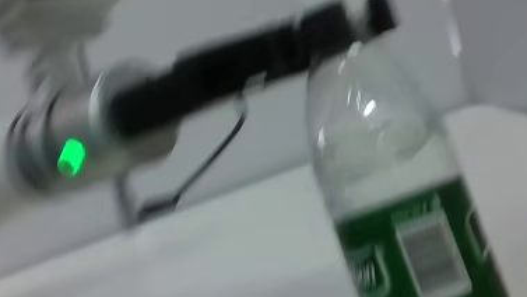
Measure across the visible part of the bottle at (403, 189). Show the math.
Physical span ≈ 6.4 cm
Opposite edges: (332, 218), (458, 168)
Span in pixels = √((458 - 332)² + (218 - 168)²) = 136 px
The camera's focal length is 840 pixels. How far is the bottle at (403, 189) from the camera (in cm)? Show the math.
Distance = focal length × physical span / span in pixels = 840 × 6.4 / 136 = 39.5 cm
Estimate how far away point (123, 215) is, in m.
0.89
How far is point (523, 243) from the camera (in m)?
0.61
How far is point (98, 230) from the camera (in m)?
0.89
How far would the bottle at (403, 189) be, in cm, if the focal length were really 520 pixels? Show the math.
Distance = focal length × physical span / span in pixels = 520 × 6.4 / 136 = 24.5 cm
